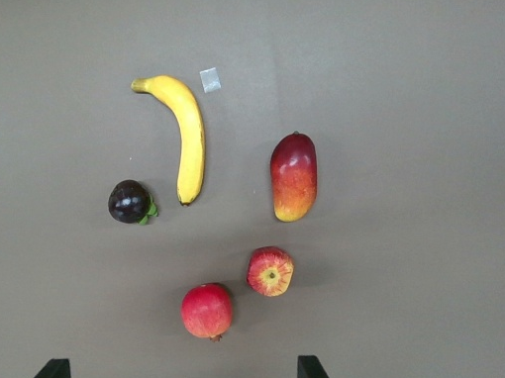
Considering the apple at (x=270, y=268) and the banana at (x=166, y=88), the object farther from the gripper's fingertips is the banana.
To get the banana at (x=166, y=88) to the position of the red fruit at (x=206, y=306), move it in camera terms 5 cm right, 30 cm down and 2 cm forward.
